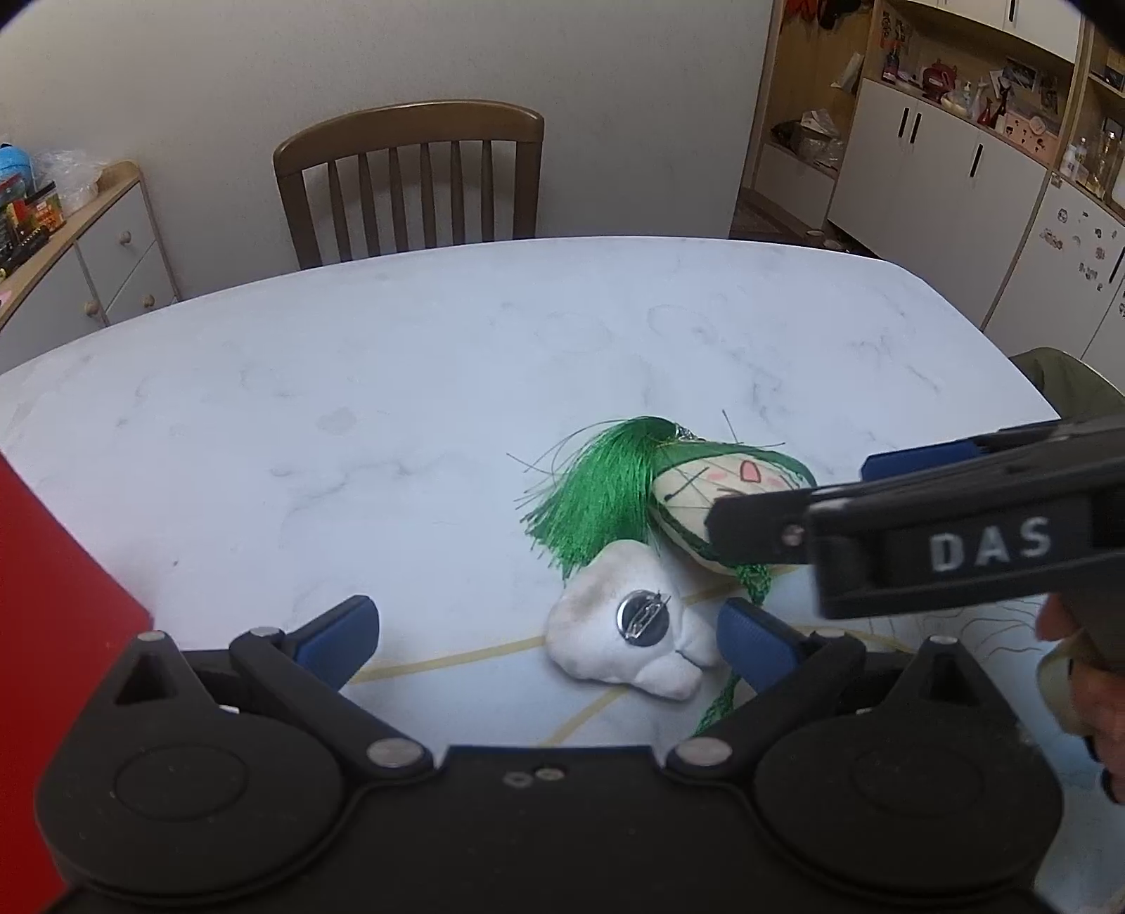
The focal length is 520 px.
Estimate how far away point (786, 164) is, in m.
2.075
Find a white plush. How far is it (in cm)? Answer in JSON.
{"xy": [619, 633], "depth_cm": 14.3}
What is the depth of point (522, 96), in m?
0.732
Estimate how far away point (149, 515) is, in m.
0.182
